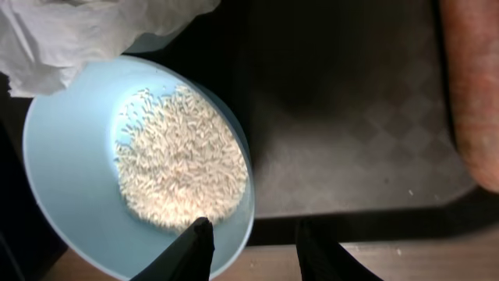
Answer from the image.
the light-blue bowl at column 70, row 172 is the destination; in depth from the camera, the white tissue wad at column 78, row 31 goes farther
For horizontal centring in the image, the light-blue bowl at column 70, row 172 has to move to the right.
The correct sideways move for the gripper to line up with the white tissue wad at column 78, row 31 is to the left.
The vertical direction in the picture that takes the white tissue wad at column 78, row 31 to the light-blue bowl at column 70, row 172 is down.
